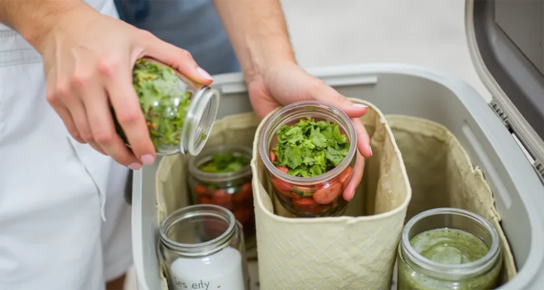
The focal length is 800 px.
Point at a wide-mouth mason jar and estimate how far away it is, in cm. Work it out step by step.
Location: (314, 185)
Opposite edges: (302, 102), (315, 216)
Size in pixels = sqrt((315 - 302)**2 + (216 - 102)**2) = 115 px
Real size ~ 10.8 cm
Depth = focal length * real size / size in pixels = 800 * 10.8 / 115 = 75.1 cm
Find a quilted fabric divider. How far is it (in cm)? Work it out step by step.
Location: (336, 236)
Opposite edges: (261, 287), (405, 171)
Size in pixels = sqrt((405 - 261)**2 + (287 - 171)**2) = 185 px
Real size ~ 16.1 cm
Depth = focal length * real size / size in pixels = 800 * 16.1 / 185 = 69.6 cm
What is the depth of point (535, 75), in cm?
75.8
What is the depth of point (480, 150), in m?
0.775
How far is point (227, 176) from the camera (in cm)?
86.6
